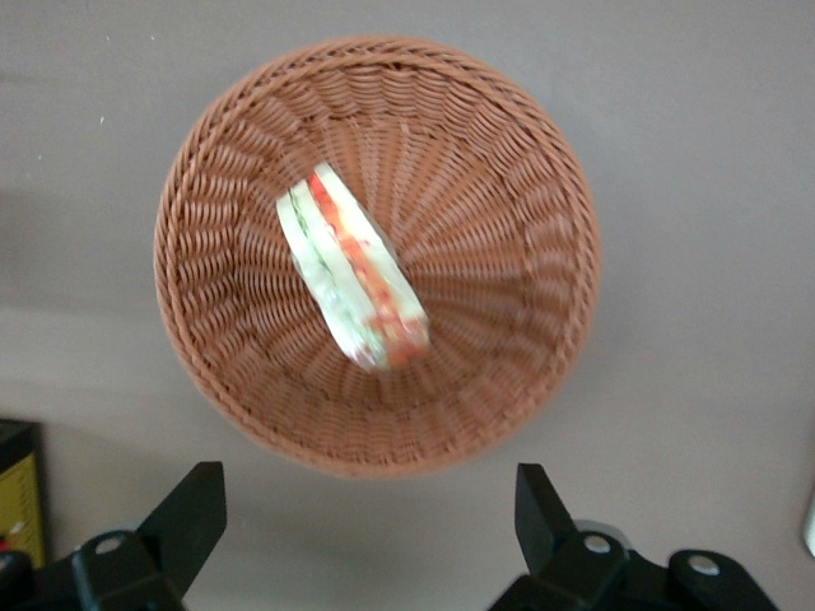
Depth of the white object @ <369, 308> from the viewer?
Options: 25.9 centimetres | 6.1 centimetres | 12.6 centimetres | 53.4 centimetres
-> 25.9 centimetres
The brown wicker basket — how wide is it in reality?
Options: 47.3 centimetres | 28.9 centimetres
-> 28.9 centimetres
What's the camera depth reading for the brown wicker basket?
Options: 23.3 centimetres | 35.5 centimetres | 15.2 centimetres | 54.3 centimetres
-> 35.5 centimetres
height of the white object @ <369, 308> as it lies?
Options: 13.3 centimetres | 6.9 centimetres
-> 13.3 centimetres
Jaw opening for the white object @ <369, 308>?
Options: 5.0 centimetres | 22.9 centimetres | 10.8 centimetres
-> 5.0 centimetres
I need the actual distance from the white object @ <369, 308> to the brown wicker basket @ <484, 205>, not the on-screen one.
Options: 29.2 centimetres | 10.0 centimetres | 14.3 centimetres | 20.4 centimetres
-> 14.3 centimetres
